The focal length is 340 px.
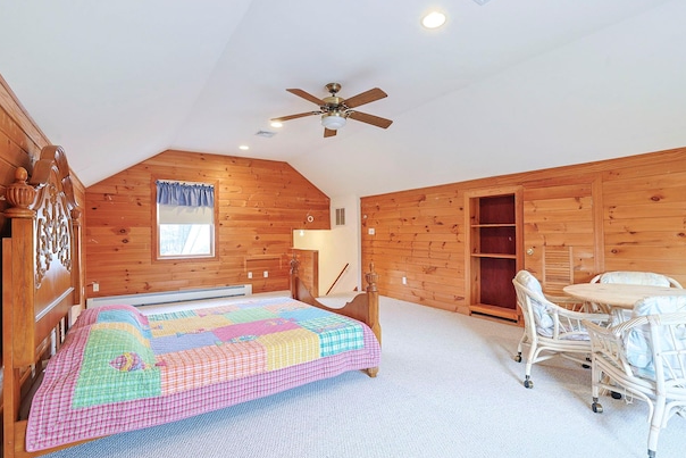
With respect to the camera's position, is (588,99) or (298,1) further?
(588,99)

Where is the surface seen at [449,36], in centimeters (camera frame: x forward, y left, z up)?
(262, -81, 146)

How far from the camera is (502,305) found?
519cm

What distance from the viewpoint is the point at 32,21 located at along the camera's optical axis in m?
1.28

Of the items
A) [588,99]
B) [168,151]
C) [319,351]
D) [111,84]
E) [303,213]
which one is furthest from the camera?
[303,213]

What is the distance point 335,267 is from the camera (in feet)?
24.7

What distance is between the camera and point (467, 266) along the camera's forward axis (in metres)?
5.20

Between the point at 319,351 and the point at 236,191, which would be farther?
the point at 236,191

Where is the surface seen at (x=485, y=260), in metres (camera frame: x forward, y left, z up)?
(5.43, -2.26, -0.51)

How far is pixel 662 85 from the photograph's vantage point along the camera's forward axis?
2814 mm

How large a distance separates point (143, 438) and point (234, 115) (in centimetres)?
351

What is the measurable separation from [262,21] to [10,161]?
1.73 m

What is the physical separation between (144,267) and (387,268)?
4.30 metres

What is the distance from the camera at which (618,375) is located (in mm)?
2066

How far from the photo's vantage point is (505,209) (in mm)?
5161

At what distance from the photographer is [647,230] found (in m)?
3.49

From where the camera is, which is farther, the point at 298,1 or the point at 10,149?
the point at 298,1

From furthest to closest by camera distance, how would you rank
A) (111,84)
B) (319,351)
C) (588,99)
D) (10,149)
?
(588,99), (319,351), (111,84), (10,149)

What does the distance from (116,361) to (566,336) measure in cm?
318

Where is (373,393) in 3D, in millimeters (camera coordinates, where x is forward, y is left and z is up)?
(2677, -236, -1289)

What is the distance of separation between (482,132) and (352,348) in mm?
2991

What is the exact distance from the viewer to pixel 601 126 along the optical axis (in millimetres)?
3415

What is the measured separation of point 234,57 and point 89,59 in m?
1.34
